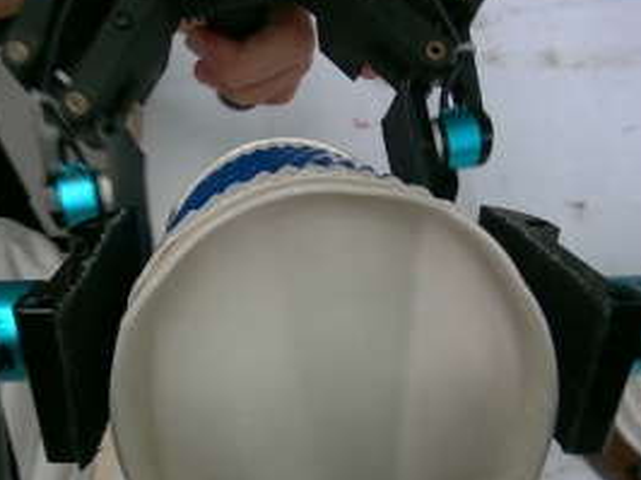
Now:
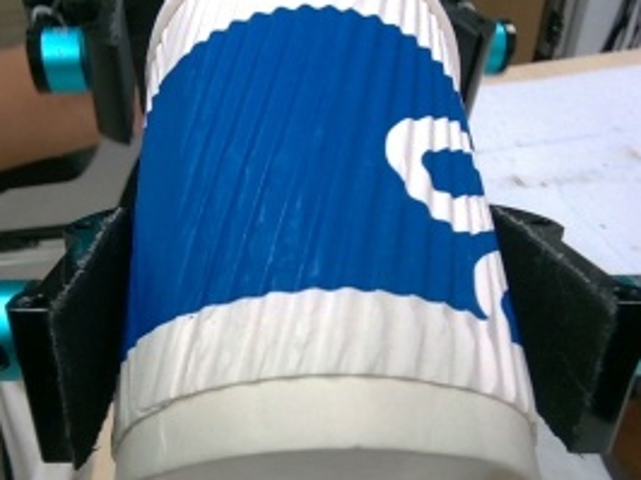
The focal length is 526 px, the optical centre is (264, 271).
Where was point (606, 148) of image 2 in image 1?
out of view
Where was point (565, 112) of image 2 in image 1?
out of view
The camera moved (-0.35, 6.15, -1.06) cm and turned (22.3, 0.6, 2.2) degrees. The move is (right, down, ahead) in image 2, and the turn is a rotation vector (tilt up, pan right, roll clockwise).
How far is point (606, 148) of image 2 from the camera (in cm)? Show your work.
In image 1: out of view, so can't triangulate
Estimated depth ~ 41.7 cm
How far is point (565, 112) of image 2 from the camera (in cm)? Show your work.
In image 1: out of view, so can't triangulate
Estimated depth ~ 47.4 cm
